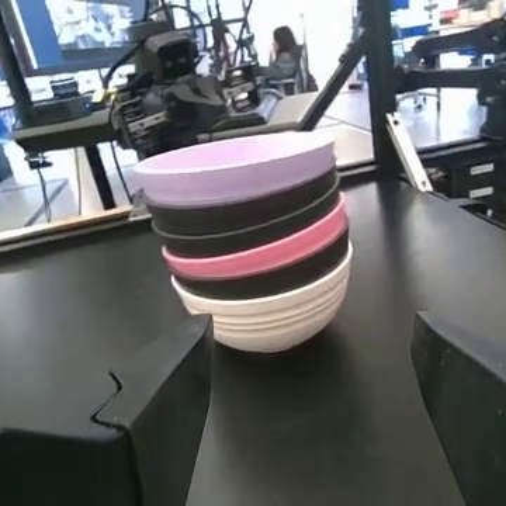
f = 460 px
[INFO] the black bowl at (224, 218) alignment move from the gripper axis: Left: 43 millimetres, down: 21 millimetres
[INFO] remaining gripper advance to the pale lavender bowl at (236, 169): 183 millimetres
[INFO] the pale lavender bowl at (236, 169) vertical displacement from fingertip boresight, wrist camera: Up: 11 millimetres
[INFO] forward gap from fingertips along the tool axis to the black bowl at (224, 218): 186 millimetres
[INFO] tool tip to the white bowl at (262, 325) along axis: 194 millimetres
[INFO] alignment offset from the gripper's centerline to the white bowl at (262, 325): Left: 19 millimetres, down: 102 millimetres
